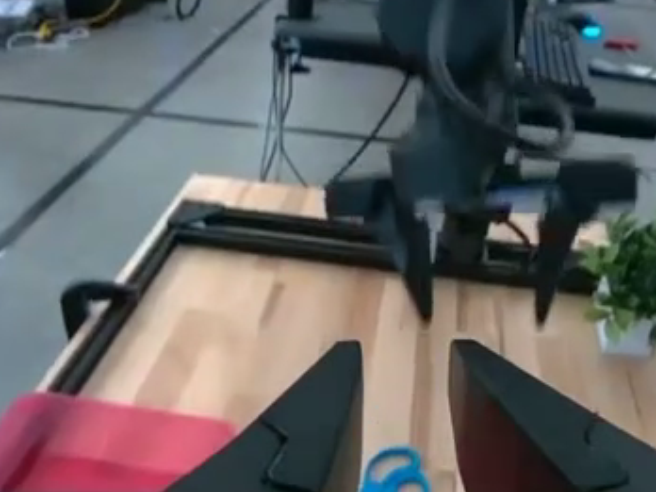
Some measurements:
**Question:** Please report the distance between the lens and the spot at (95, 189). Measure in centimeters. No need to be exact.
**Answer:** 261 cm

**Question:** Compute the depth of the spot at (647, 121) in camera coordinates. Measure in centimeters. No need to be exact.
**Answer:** 107 cm

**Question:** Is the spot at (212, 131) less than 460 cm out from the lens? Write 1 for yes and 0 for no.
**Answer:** 1

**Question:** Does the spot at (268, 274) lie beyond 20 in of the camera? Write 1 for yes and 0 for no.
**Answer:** 1

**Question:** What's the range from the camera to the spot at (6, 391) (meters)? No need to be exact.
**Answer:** 1.70 m

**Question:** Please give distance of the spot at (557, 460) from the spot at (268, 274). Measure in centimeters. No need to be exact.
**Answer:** 70 cm

